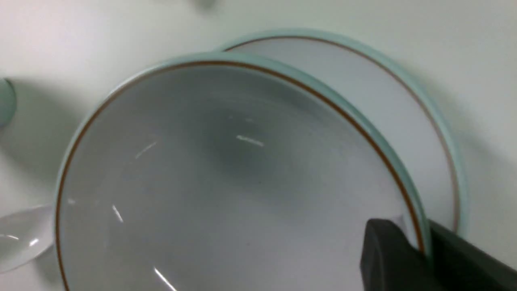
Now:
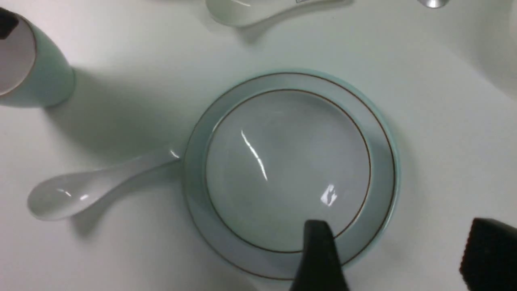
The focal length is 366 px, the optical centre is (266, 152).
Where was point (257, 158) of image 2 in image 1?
hidden
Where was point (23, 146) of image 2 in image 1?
out of view
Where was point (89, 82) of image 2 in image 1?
[29, 94]
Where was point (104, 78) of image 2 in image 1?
[44, 86]
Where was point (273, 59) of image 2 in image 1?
[246, 19]
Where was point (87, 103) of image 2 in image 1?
[31, 121]
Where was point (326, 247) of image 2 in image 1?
on the gripper
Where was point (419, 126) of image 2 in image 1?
[488, 86]
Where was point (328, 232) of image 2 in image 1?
on the gripper
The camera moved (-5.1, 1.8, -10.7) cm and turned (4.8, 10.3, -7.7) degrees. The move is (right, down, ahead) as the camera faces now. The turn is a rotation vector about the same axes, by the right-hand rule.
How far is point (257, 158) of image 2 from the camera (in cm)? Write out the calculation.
Same point in image 1: hidden, so can't triangulate
Estimated depth ≈ 31.7 cm
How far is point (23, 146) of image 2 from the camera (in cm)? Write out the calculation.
Same point in image 1: out of view, so can't triangulate
Estimated depth ≈ 35.1 cm
